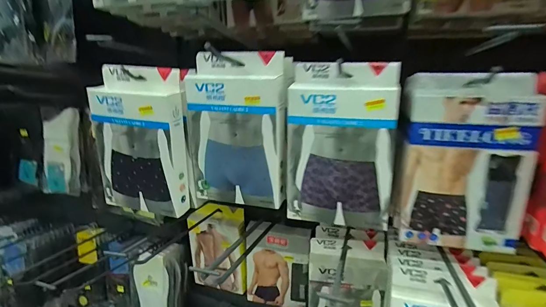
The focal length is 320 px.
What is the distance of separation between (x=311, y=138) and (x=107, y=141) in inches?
11.40

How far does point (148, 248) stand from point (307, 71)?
0.599m

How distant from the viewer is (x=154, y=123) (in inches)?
16.64

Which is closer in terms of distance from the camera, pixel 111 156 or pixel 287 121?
pixel 287 121

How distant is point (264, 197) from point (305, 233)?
288mm

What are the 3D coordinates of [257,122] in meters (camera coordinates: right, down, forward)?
(-0.020, -0.040, 0.407)

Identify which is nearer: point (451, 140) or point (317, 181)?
point (451, 140)

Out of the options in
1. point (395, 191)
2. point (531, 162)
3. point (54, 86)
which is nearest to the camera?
point (531, 162)

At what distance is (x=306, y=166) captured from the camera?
41.5cm

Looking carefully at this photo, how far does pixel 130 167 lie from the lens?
460mm

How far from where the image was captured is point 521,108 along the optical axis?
1.133 feet

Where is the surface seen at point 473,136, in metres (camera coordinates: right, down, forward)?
(0.227, -0.020, 0.363)

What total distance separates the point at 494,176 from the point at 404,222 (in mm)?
115

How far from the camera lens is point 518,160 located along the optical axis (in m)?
0.360

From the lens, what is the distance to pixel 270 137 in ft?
1.378

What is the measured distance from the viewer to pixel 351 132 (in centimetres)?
38.6

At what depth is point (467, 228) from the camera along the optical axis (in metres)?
0.393

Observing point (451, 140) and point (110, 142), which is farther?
point (110, 142)

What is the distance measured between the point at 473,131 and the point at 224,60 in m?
0.313

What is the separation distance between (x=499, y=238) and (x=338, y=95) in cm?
26.1

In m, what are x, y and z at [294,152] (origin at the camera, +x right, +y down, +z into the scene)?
(0.028, -0.001, 0.421)

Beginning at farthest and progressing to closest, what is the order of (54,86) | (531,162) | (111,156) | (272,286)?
(272,286) > (54,86) > (111,156) > (531,162)

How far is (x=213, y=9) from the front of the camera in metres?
0.486
